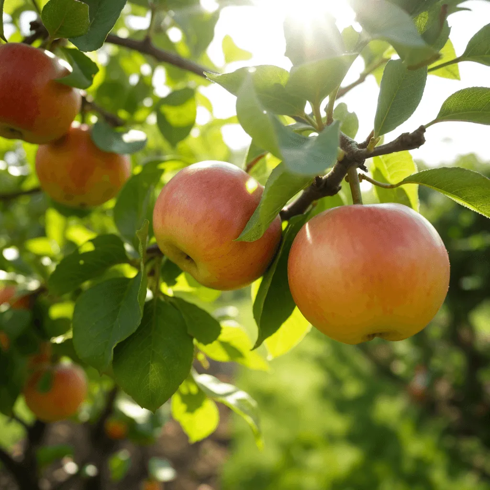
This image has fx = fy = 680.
1. The green leaf @ (276, 287) to the apple stem @ (354, 185), how far?
[1] 7 centimeters
[2] 3 centimeters
1
2. How much is the distance from the ripe apple @ (368, 272) to the tree branch @ (348, 163)?
[1] 5 centimeters
[2] 3 centimeters
[3] 4 centimeters
1
3. Compute the depth of the tree branch @ (348, 163) in camera coordinates.
[1] 33 centimeters
[2] 57 centimeters
1
4. does the spot at pixel (32, 71) sit closer to the lens than the thin twig @ (158, 53) does
[1] Yes
[2] No
1
5. does the green leaf @ (276, 287) sit closer to the lens than the ripe apple @ (368, 272) does
[1] No
[2] Yes
1
6. State how much farther from the camera the spot at pixel (49, 150) is than the spot at pixel (61, 6).
[1] 8 centimeters
[2] 11 centimeters
[3] 17 centimeters
2
